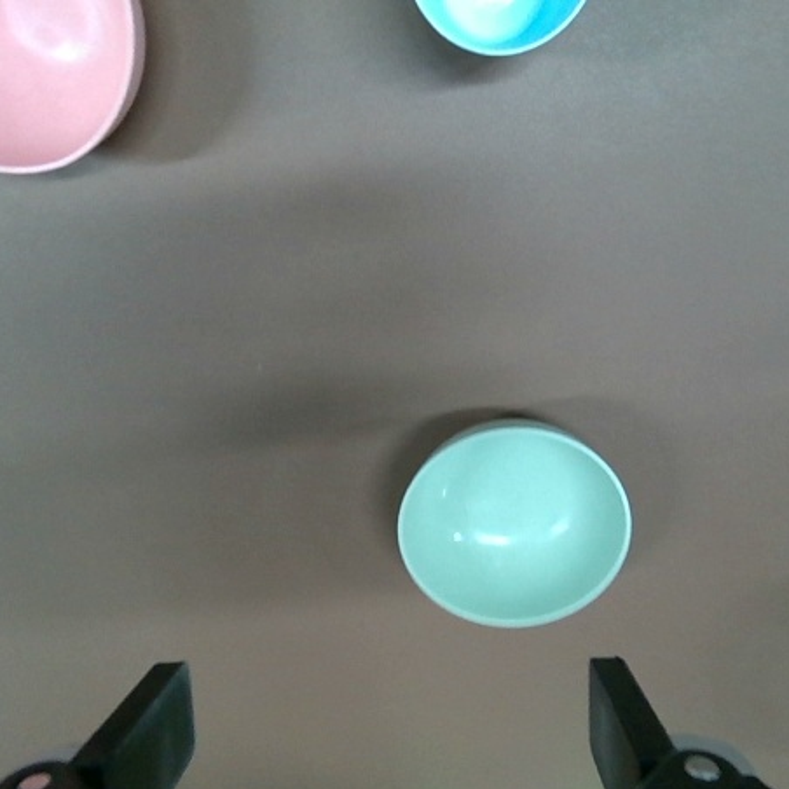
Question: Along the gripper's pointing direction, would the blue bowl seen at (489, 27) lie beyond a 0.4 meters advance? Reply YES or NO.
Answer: NO

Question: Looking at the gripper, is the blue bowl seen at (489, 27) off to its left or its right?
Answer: right

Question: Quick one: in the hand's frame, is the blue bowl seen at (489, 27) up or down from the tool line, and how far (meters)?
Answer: 0.230 meters up

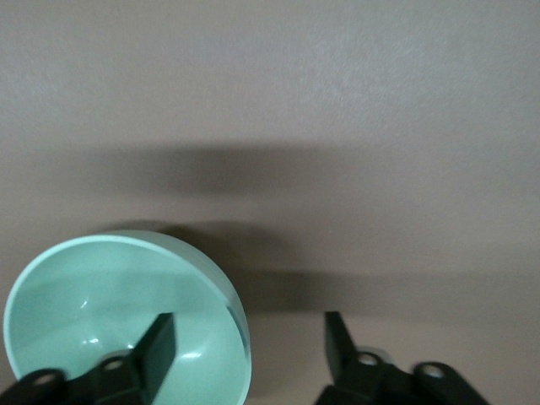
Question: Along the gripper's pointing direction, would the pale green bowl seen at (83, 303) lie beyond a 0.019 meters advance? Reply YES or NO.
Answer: YES

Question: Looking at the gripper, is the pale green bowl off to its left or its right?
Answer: left

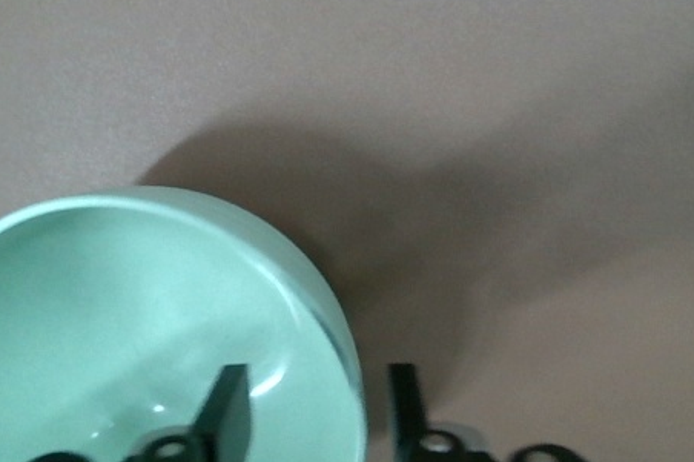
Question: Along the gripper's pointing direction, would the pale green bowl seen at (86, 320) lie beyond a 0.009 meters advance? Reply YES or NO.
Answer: YES

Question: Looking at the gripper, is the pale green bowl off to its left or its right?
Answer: left

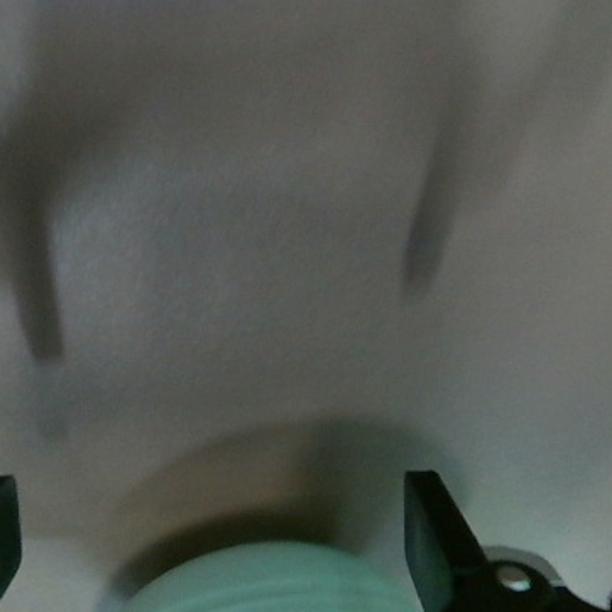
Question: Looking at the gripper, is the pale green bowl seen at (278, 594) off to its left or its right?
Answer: right

